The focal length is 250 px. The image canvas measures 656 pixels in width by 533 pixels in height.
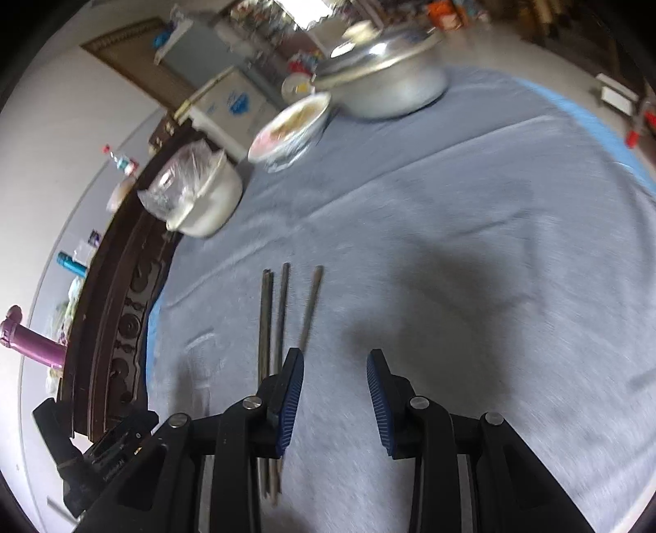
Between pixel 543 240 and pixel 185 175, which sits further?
pixel 185 175

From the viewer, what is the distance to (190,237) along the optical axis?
1.702 feet

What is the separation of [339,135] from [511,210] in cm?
28.7

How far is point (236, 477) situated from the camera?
4.5cm

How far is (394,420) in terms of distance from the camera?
7.3cm

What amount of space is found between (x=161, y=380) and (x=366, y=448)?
395mm

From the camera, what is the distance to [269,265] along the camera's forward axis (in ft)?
0.979

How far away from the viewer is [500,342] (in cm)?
13.8

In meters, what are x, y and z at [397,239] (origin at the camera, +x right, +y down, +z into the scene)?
(0.057, -0.044, 0.215)

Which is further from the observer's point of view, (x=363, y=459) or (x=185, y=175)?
(x=185, y=175)

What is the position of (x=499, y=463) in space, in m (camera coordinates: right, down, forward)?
(0.046, 0.048, 0.045)

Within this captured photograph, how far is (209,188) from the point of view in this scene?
1.185ft

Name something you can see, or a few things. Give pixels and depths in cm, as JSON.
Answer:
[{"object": "chopsticks", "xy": [281, 323], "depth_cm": 25.0}]

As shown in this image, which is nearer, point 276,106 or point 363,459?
point 363,459

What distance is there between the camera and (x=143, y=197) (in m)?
0.375

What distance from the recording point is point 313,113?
0.393 metres

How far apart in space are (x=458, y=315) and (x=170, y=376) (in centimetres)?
43.0

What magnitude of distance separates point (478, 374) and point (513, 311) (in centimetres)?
5.0
